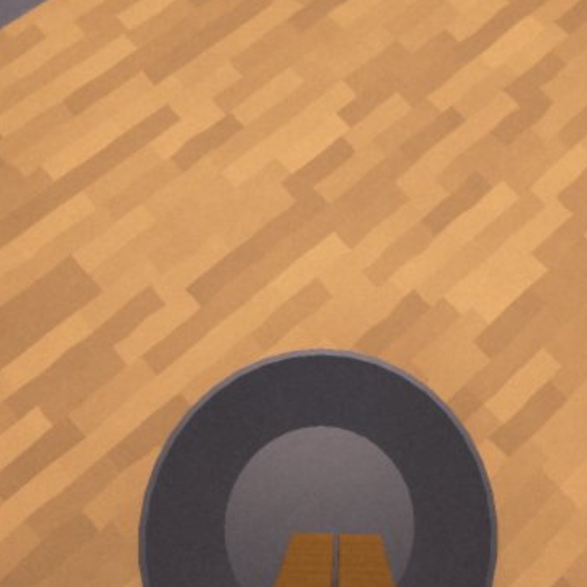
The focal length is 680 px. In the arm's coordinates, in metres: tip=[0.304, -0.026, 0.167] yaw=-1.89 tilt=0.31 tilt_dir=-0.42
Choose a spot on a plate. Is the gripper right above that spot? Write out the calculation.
Plate: at (316, 476)
Spot straight below the gripper: (323, 519)
Error right in the image ≈ -0.004 m
Error up in the image ≈ 0.019 m
Image right, in the arm's axes = (cos(yaw), sin(yaw)) = (cos(-1.89), sin(-1.89)) = (-0.314, -0.949)
Image up, in the arm's axes = (-sin(yaw), cos(yaw)) = (0.949, -0.314)
Move = error right × image right + error up × image up = -0.004 × (-0.314, -0.949) + 0.019 × (0.949, -0.314) = (0.019, -0.002) m
Target = tip + move = (0.304, -0.026) + (0.019, -0.002) = (0.323, -0.028) m
Distance to move = √(0.019² + (-0.002)²) = 0.019 m
Lined up (within 0.02 m)? 0.019 < 0.02, so yes
